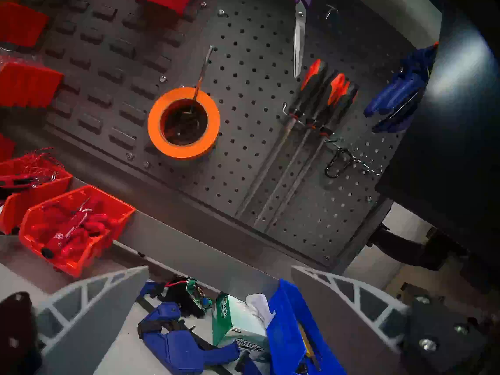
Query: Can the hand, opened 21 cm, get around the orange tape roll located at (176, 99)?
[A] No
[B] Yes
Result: [B] Yes
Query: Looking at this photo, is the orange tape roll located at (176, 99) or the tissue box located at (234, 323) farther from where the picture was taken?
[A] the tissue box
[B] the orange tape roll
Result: [A] the tissue box
